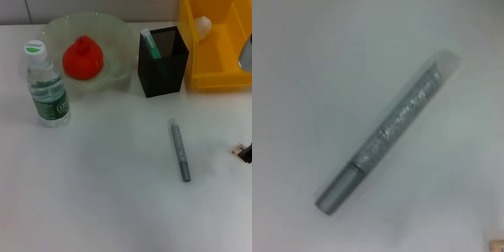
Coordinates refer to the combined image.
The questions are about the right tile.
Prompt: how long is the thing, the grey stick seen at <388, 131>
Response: about 13.2cm

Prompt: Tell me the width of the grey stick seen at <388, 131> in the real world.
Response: about 1.6cm

